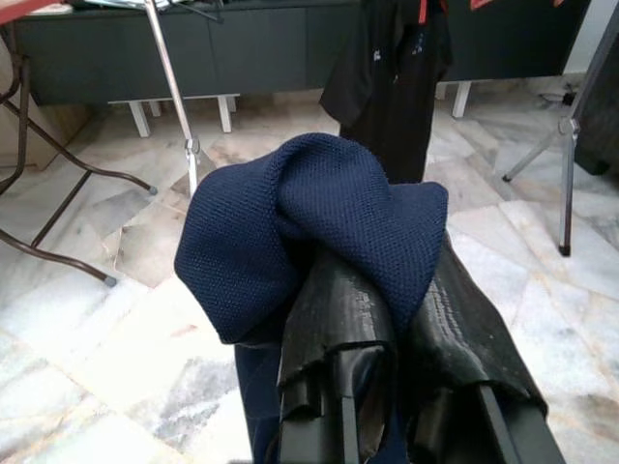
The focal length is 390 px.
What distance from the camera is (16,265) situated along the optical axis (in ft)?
3.926

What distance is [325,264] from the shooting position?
7.1 cm

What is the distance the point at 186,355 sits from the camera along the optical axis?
93.1cm

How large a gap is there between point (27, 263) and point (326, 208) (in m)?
1.433

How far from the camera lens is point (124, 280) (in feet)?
3.703

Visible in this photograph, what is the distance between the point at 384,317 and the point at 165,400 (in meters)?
0.925

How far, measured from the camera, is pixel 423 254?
64 mm

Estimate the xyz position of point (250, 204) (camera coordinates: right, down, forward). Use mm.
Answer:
(-12, -5, 76)

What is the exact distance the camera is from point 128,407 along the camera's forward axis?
2.758 ft

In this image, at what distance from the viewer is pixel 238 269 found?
0.080 metres

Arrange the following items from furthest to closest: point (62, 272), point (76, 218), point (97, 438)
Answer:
point (76, 218) → point (62, 272) → point (97, 438)

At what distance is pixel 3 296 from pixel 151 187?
566 mm

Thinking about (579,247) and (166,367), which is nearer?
(166,367)

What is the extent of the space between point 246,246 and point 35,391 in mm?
1063

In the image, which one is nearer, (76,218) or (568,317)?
(568,317)

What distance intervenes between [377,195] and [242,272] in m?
0.031

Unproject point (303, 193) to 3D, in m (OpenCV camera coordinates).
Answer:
(-0.001, -0.007, 0.076)

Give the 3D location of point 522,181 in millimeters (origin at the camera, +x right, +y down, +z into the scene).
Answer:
(791, -184, 1463)

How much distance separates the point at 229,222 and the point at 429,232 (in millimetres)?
39

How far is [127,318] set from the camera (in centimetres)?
102.3

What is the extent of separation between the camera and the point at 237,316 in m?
0.083

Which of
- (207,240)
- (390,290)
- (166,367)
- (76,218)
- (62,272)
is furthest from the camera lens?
(76,218)

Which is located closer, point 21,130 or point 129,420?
point 129,420
